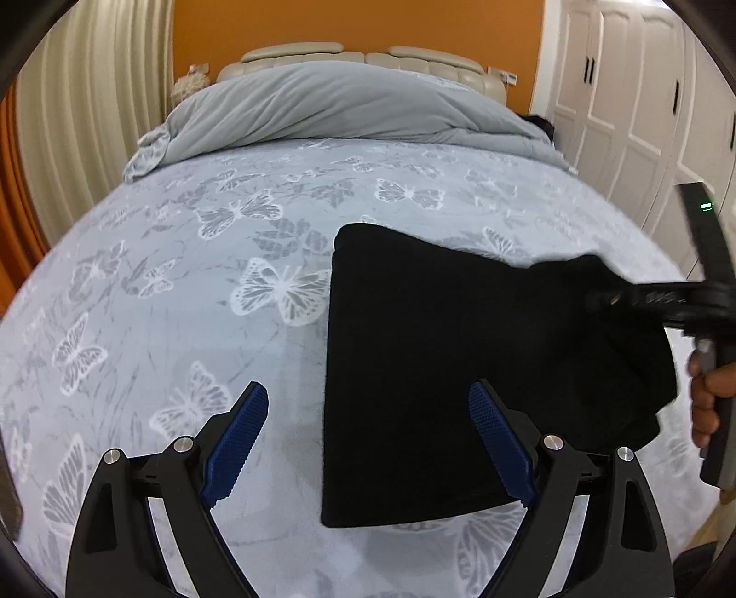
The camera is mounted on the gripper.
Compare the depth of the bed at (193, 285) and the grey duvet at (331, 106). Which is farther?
The grey duvet
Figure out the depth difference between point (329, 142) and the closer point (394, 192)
Around 28.0 centimetres
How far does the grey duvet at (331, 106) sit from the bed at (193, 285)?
Around 71.1 centimetres
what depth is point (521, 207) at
Around 49.8 centimetres
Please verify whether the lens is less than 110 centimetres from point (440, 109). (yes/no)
Yes
